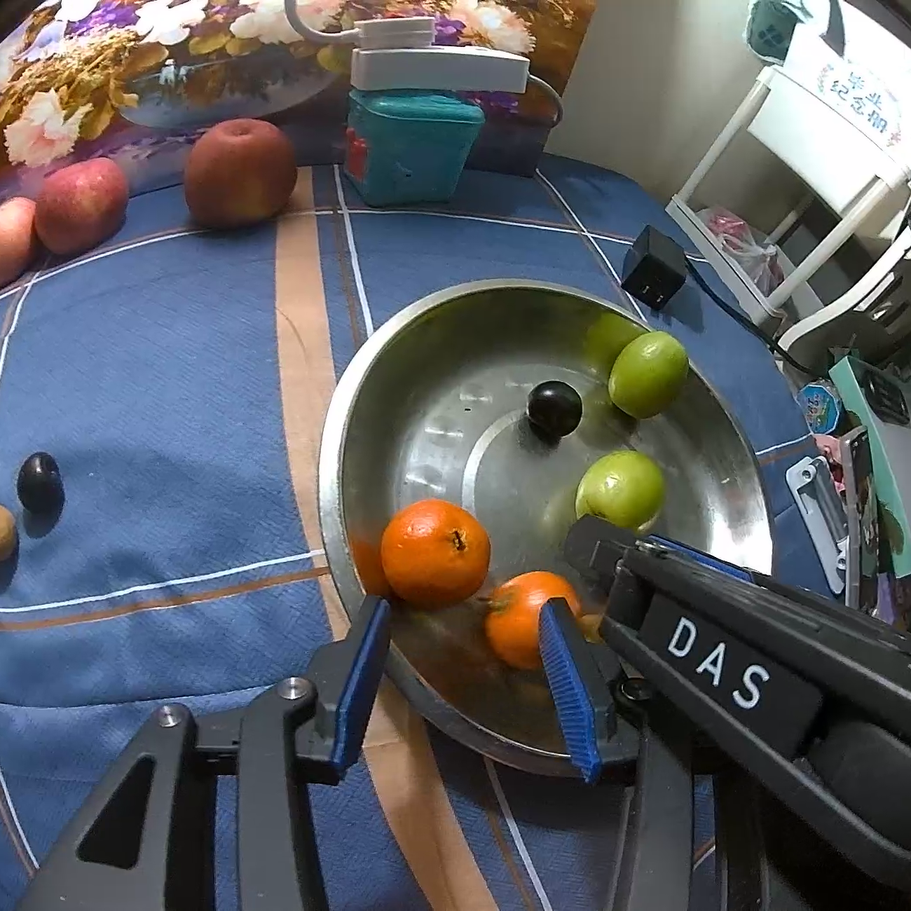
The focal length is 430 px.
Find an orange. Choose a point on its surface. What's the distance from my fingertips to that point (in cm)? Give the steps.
Where the fingertips would meet: at (458, 605), depth ≈ 13.1 cm
Orange: at (435, 551), depth ≈ 14.3 cm
Ahead = object depth - fingertip depth = 14.3 - 13.1 = 1.2 cm
Right of the fingertips ≈ -0.8 cm
Down from the fingertips ≈ -1.5 cm
Straight-line distance = sqrt(ahead^2 + right^2 + down^2) = sqrt(1.2^2 + (-0.8)^2 + (-1.5)^2) = 2.1 cm
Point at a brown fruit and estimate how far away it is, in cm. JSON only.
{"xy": [240, 172], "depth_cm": 17.4}
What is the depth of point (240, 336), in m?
0.182
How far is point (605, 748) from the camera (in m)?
0.063
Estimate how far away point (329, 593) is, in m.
0.157
